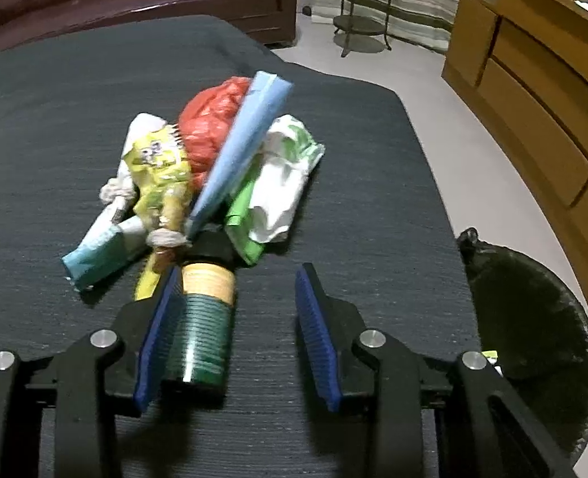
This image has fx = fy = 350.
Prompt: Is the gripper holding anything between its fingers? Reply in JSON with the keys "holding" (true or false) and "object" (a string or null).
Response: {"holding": false, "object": null}

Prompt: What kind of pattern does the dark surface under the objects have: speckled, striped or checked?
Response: Speckled

Prompt: What distance is the green bottle at (203,334) from the camera at?
Response: 11.3 cm.

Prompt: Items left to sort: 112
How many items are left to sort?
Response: 112 items

Prompt: Camera-to-pixel (369,88) range?
Response: 26.9 cm.

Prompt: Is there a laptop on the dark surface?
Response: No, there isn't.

